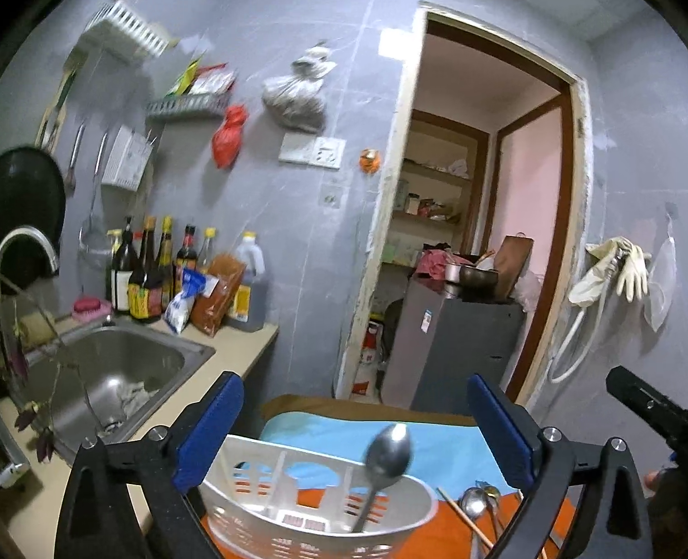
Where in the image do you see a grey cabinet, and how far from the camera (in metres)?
(460, 349), 1.173 metres

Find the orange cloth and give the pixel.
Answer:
(446, 530)

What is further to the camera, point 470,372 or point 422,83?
point 422,83

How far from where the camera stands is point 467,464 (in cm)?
32.8

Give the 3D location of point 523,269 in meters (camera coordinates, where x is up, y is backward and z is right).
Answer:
(0.065, -1.256, 0.949)

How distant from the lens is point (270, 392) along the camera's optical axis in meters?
0.824

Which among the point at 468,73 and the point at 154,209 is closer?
the point at 154,209

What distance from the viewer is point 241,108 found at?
65.0cm

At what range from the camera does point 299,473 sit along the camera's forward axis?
0.280 meters

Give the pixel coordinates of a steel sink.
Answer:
(102, 376)

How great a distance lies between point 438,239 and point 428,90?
1237mm

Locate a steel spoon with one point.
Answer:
[387,458]

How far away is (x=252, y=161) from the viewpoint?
0.715 metres

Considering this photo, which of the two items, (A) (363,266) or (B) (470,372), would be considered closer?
(A) (363,266)

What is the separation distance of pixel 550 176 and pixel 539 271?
1.699 ft

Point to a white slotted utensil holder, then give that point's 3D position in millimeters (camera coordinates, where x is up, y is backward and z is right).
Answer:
[315, 521], at (-242, -201, -32)

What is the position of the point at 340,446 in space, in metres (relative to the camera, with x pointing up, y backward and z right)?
(-0.231, -0.336, -0.006)

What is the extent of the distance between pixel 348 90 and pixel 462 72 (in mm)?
1396

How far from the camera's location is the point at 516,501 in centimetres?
24.7

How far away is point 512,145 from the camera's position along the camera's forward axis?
1.504m

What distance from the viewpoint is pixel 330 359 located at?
80.7cm

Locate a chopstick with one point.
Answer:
(469, 523)

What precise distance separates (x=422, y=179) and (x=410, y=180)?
105 mm
